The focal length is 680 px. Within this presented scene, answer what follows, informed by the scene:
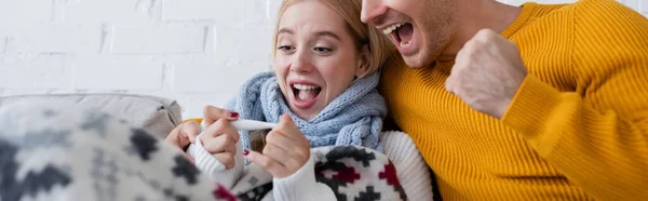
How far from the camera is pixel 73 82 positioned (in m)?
1.75

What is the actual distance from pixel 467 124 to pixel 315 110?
0.99 feet

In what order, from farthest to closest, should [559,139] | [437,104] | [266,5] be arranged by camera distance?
[266,5], [437,104], [559,139]

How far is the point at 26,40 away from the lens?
178cm

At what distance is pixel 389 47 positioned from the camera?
132 centimetres

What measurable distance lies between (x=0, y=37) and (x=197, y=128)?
3.03 feet

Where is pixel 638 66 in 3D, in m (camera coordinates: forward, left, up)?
(0.91, -0.42, 0.05)

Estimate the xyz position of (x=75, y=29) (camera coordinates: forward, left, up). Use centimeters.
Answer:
(175, 64, 18)

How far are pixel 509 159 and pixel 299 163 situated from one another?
0.32 metres

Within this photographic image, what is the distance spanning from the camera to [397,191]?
106 centimetres

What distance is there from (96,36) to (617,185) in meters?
1.32

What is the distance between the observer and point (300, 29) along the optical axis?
1214 mm

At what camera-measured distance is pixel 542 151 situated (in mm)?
854

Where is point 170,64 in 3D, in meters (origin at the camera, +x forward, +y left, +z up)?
(1.69, 0.38, 0.09)

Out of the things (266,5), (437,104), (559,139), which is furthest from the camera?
(266,5)

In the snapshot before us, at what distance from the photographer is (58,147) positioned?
54cm

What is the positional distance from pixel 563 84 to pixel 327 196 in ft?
1.26

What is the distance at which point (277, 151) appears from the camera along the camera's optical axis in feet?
3.18

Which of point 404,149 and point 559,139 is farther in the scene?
point 404,149

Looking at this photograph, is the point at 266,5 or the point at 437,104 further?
the point at 266,5

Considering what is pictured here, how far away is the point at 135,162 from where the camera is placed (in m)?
0.56

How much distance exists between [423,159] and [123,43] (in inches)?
35.3

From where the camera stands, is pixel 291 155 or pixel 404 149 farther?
pixel 404 149
